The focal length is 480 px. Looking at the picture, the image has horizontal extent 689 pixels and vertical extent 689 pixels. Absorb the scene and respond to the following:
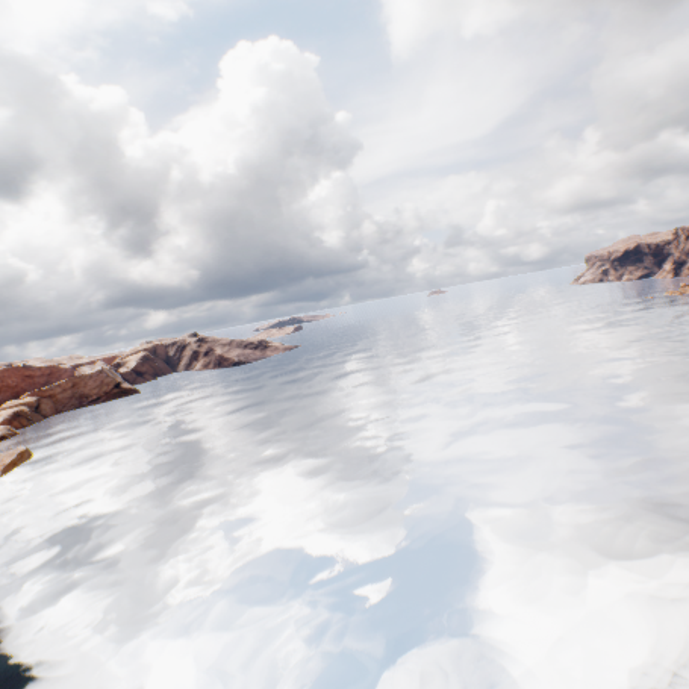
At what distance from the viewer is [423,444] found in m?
43.4

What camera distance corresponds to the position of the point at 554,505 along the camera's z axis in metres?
28.7

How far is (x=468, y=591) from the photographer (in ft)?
75.2

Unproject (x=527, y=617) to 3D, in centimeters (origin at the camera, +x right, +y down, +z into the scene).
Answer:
(754, 1115, 2060)

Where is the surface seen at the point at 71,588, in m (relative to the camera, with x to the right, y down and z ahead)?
(-16.33, 14.56, 30.66)

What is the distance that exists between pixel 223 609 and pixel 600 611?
17.3m

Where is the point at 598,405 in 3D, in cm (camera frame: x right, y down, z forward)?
(2336, 552, 4442)

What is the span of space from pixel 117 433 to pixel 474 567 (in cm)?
6354

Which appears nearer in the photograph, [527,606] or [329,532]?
[527,606]

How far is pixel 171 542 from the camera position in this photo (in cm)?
3402

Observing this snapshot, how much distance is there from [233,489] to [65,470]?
1138 inches

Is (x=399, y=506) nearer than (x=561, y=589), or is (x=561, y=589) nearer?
(x=561, y=589)

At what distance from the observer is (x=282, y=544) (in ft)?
101

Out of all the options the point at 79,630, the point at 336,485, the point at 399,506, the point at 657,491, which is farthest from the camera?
the point at 336,485

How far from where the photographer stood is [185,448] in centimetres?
5763

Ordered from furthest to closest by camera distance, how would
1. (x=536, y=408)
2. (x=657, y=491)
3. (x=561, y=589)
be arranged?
(x=536, y=408), (x=657, y=491), (x=561, y=589)

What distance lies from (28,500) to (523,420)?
48510 mm

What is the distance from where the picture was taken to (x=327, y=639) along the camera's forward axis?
71.4 ft

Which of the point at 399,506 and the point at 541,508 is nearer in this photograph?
the point at 541,508

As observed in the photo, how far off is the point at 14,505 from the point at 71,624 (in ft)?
93.7

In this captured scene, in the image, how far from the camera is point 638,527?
25.0 meters

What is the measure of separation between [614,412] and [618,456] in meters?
9.70

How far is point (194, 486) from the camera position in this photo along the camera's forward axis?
145 feet
